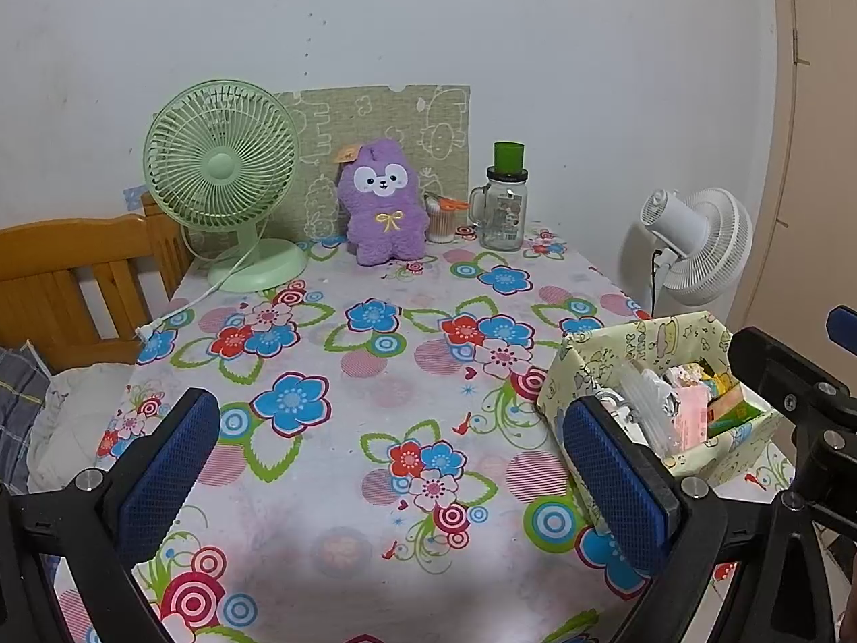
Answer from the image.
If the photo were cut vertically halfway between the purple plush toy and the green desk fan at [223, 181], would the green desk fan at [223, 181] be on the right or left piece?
Left.
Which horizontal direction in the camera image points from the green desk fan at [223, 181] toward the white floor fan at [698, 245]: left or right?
Right.
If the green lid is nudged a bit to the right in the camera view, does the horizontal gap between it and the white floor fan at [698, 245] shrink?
Yes.
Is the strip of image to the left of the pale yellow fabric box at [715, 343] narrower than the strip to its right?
No.
